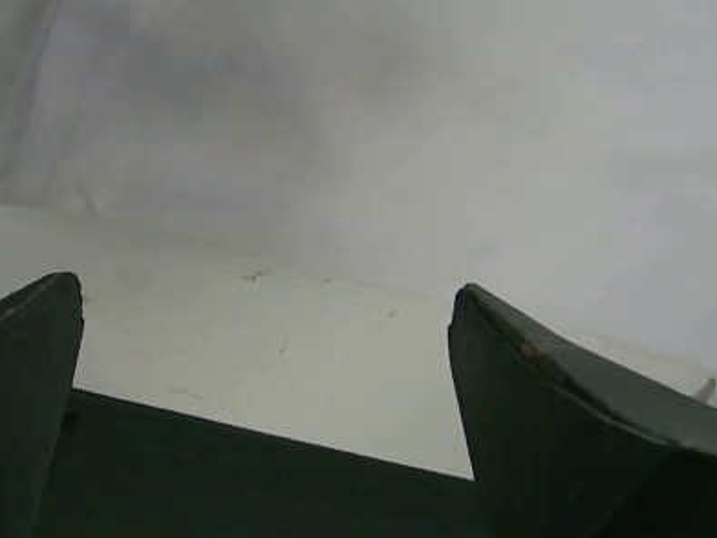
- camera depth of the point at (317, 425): 11 in
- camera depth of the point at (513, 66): 8 in
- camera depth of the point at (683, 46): 8 in
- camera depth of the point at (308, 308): 9 in
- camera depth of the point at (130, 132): 7 in
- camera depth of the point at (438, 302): 10 in
